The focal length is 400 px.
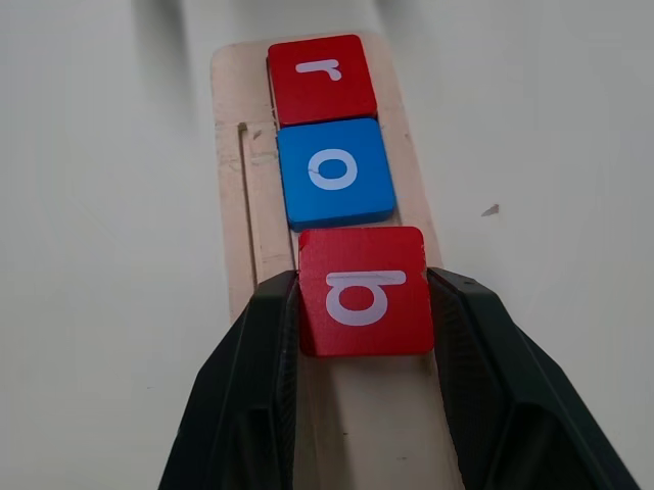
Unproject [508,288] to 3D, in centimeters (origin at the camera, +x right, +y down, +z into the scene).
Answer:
(5.5, 1.3, 11.8)

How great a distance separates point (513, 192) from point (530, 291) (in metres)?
0.032

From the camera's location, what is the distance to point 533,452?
62 mm

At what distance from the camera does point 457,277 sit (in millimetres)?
97

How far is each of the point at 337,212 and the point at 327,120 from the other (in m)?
0.028

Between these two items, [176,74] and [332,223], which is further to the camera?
[176,74]

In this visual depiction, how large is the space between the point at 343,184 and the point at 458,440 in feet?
0.215

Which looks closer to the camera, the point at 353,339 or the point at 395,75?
the point at 353,339

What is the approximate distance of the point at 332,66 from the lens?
117 millimetres

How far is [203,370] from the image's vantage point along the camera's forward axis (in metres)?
0.067

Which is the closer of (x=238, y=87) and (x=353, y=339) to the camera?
(x=353, y=339)

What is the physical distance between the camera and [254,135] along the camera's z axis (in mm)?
116

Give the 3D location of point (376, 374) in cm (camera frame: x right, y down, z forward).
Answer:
(1.3, 3.2, 9.9)

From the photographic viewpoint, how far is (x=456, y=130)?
134 mm

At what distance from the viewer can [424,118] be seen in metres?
0.136

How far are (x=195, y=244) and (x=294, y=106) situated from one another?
51 millimetres

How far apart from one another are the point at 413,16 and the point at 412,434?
0.473 ft

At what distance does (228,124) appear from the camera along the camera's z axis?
0.118 meters

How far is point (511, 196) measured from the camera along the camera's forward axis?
0.126 m

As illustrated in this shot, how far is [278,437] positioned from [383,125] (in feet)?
0.301

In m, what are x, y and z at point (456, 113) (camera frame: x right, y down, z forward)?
(0.046, -0.045, 0.136)
